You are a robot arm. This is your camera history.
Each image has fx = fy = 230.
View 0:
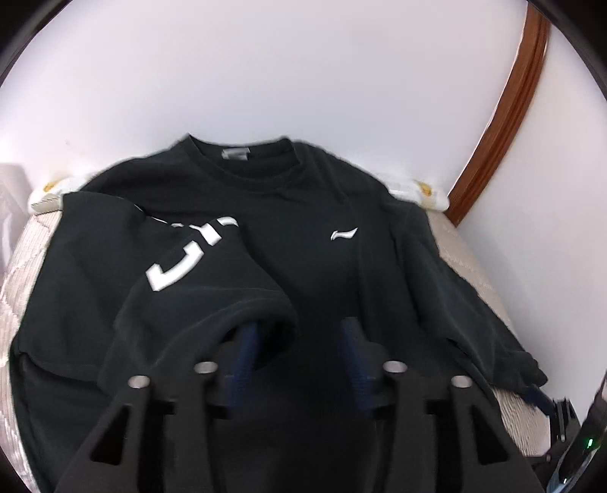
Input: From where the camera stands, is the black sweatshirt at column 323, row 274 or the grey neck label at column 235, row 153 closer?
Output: the black sweatshirt
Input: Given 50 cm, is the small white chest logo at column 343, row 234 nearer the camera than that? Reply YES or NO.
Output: YES
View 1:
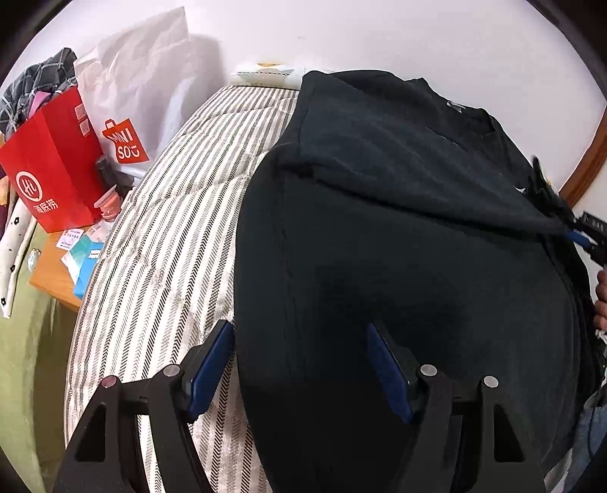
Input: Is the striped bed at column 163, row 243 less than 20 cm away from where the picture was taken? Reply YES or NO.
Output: YES
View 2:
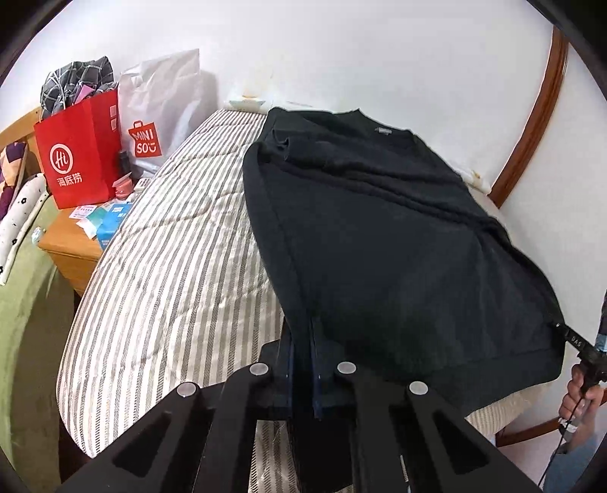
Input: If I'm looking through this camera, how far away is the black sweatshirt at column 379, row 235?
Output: 24.6 cm
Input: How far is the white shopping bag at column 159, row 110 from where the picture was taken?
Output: 35.5 cm
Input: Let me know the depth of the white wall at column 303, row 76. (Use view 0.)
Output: 27.9 cm
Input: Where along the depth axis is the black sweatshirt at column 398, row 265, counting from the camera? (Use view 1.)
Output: 13.8 cm
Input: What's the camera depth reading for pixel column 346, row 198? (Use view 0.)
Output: 36.0 cm
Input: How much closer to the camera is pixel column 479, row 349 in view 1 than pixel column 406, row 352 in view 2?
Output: 4.8 cm
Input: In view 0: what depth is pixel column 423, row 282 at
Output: 25.8 cm
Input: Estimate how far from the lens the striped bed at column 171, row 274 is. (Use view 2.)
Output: 17.5 cm
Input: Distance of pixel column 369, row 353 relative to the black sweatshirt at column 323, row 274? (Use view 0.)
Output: 17.4 cm
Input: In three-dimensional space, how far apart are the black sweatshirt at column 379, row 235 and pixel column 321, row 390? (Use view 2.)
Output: 20.8 cm
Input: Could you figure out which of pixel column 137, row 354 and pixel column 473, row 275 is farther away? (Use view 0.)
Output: pixel column 473, row 275
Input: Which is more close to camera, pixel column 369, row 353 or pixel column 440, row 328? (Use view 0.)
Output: pixel column 369, row 353
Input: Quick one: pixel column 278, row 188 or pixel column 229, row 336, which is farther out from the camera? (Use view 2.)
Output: pixel column 278, row 188
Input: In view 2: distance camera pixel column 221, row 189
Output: 26.3 cm
